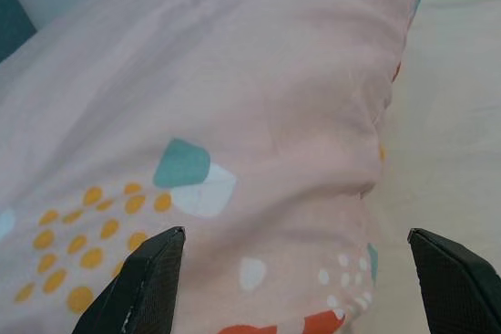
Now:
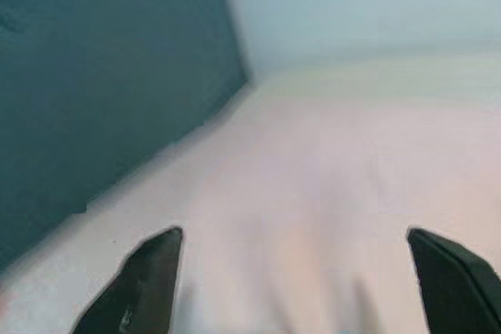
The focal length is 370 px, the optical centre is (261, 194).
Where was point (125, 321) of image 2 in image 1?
on the gripper
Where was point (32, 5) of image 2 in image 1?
out of view
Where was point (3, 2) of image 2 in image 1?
out of view
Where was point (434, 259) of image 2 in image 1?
on the gripper
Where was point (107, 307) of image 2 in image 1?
on the gripper
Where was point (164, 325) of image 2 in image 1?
on the gripper
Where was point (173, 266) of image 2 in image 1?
on the gripper
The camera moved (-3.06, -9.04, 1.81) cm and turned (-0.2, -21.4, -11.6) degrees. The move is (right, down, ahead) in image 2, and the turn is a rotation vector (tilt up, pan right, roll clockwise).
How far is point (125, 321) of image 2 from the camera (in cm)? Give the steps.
Match in image 1: it moves with the camera, so can't triangulate
Depth by eye ≈ 7.0 cm
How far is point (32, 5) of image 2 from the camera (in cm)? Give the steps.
Match in image 1: out of view, so can't triangulate
Depth by eye ≈ 40.5 cm
